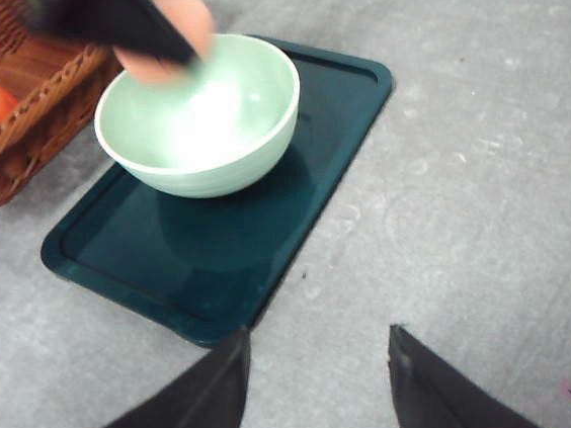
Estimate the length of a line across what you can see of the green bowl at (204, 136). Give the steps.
Actual size ≈ 12.1 cm
Edge pixels: (111, 157), (298, 85)
Size in the image = √((298 - 111)² + (157 - 85)²) = 200 px
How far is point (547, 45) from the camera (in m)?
0.392
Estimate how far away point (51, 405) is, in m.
0.257
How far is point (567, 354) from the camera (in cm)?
24.9
